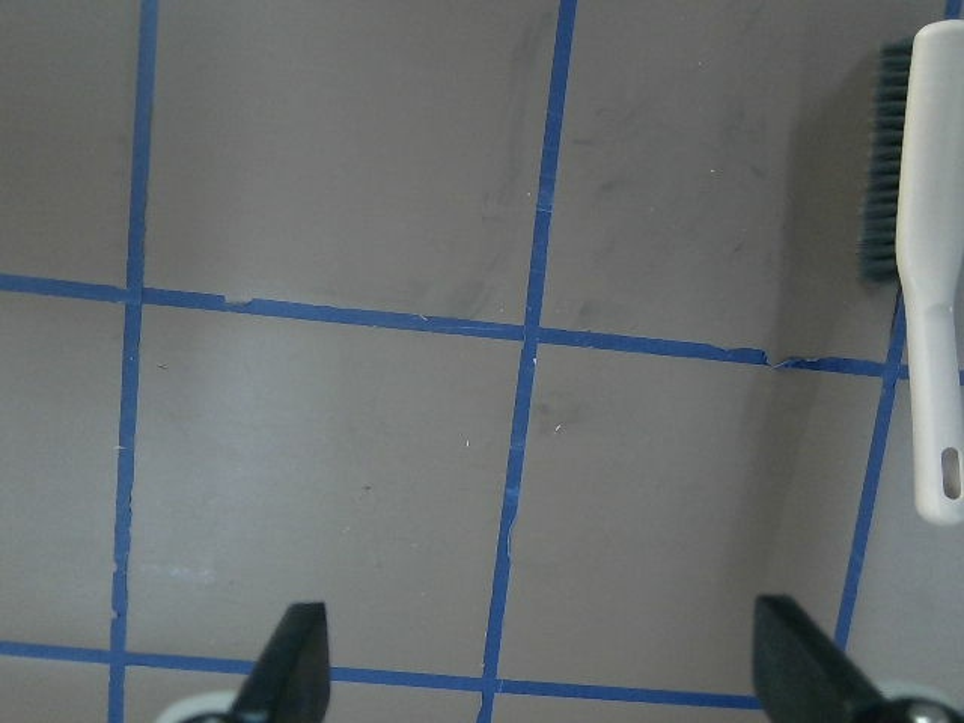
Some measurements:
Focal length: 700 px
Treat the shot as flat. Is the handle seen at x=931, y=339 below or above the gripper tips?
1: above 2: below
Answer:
1
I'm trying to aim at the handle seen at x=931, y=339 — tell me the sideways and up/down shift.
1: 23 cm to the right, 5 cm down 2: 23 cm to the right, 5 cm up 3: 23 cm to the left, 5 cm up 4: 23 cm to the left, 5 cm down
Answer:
2
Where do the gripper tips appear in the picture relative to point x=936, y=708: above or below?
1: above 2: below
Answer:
1
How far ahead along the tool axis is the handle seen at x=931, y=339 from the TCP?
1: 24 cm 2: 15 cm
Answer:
1
